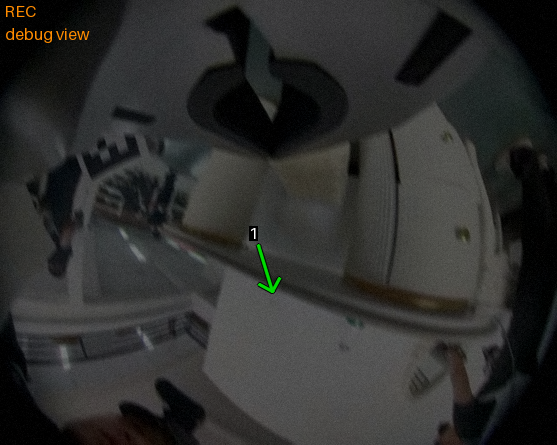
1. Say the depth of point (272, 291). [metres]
Roughly 0.72 m
